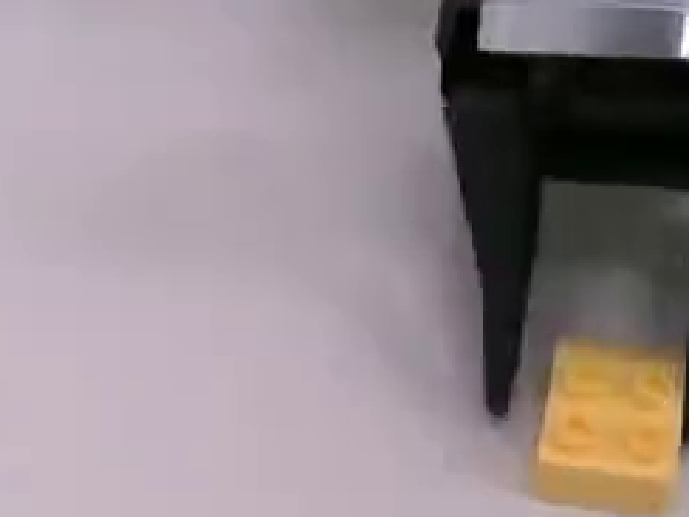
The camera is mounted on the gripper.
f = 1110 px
The yellow brick located at column 608, row 444 less wide than 8 centimeters?

Yes

Say the depth of the yellow brick located at column 608, row 444. Give it in cm.

26.4 centimeters

